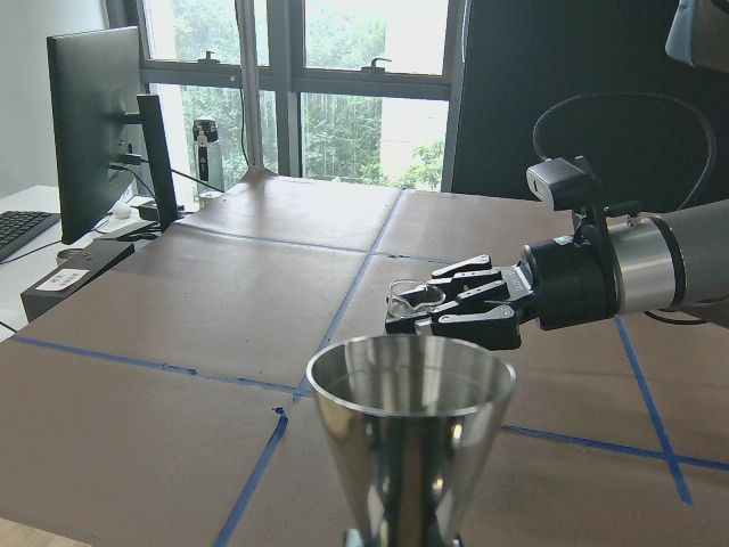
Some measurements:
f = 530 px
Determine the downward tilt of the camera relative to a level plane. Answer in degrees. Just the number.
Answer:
27
